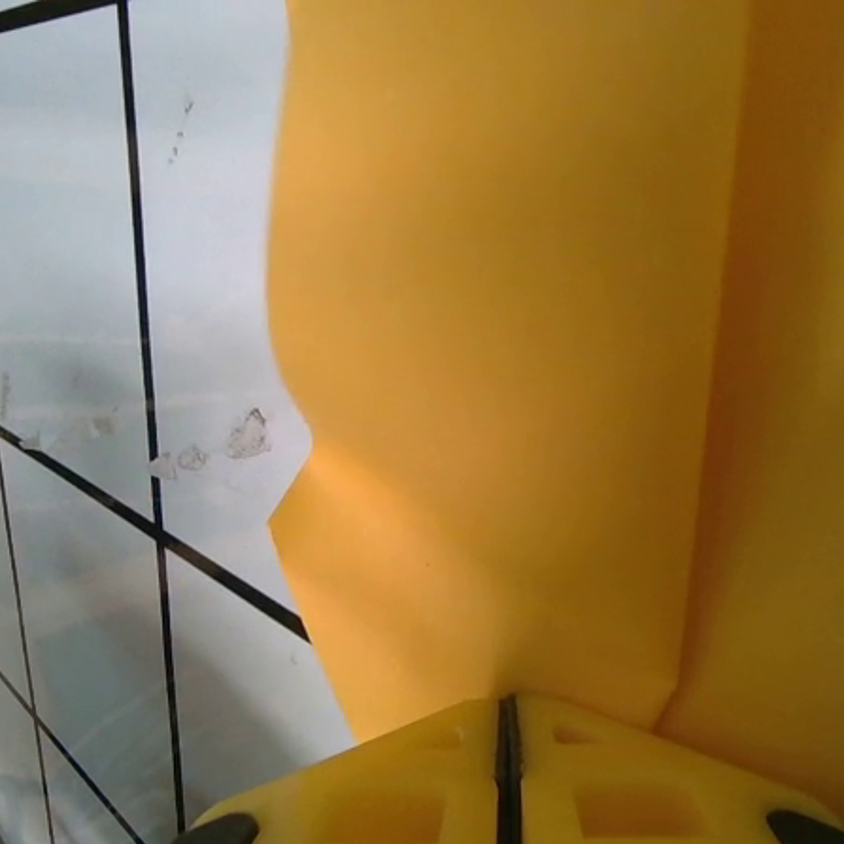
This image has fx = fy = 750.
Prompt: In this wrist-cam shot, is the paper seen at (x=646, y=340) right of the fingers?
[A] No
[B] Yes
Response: B

